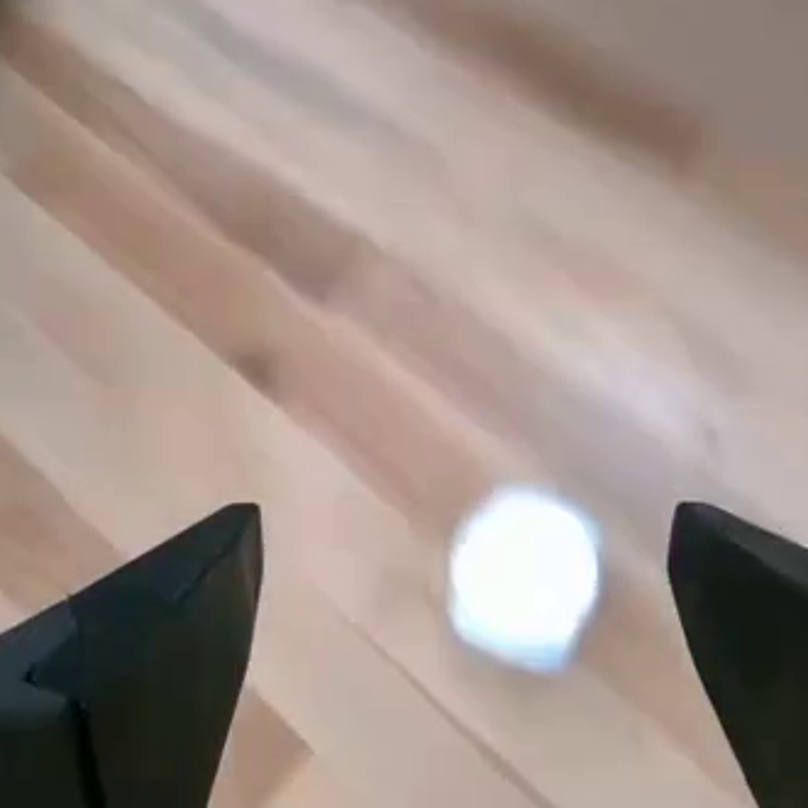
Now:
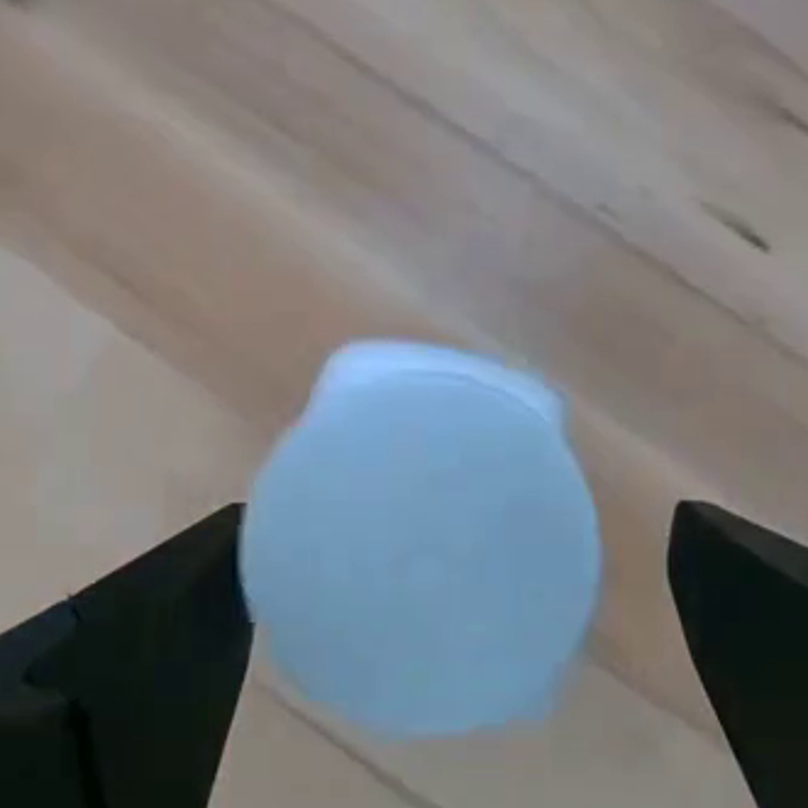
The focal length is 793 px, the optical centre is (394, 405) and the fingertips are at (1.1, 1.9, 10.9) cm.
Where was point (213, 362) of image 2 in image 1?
[406, 500]
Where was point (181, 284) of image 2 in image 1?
[391, 456]
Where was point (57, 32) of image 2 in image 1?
[337, 319]
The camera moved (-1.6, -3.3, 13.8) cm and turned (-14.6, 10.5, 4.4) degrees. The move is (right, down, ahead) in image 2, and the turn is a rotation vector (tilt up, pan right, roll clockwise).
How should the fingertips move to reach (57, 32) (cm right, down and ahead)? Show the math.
Match in image 1: (337, 319)
Lens distortion: small
Corrected for the turn = (337, 319) rotated by (14.6, -10.5, -4.4) degrees = (163, 108)
Disparity in x = 163 - 57 = 106 px
Pixels from centre = 163 - 394 = -231 px
Depth = (focal length * move right - pixels from centre * move ahead) / disparity = (793 * (-1.6) - (-231) * 13.8) / 106 = (-1268.8 - (-3187.8)) / 106 = 1919 / 106 = 18.1 cm
Right of the camera = (x - centre x) * depth / focal length = (57 - 394) * 18.1 / 793 = -7.7 cm
Down from the camera = (y - centre y) * depth / focal length = (32 - 405) * 18.1 / 793 = -8.5 cm
Offset = (right, down, depth) - fingertips = (-7.7, -8.5, 18.1) - (1.1, 1.9, 10.9) = (-8.8, -10.4, 7.2) cm
Is that point where the fingertips would close? no
